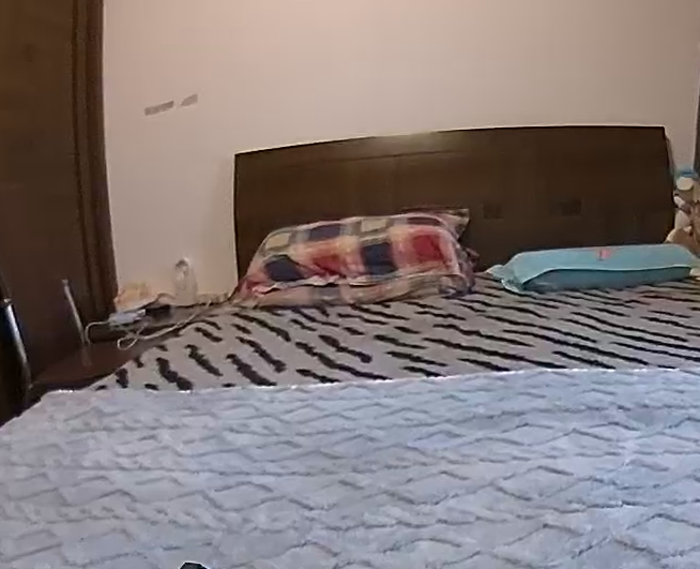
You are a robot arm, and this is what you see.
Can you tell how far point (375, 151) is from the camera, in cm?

219.0 cm

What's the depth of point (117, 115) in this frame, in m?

2.396 m

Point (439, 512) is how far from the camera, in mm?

552 mm

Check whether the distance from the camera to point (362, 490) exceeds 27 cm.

Yep

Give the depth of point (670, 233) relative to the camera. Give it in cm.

200.7 cm

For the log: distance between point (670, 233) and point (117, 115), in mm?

2055 mm

